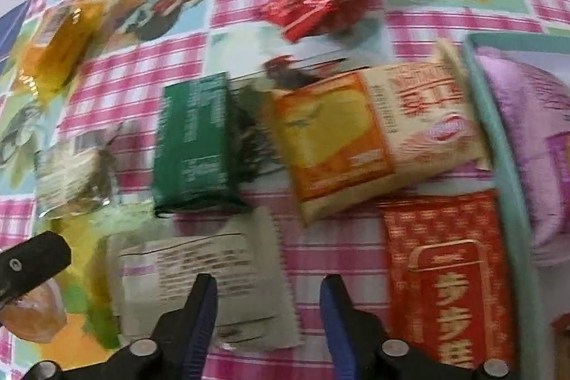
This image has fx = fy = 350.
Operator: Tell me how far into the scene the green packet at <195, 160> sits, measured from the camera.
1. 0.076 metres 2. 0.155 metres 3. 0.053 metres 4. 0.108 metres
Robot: 2
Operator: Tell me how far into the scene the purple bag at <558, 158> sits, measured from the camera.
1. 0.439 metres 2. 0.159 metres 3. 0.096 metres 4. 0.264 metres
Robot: 3
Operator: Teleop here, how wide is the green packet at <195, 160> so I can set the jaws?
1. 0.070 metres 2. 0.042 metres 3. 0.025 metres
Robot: 2
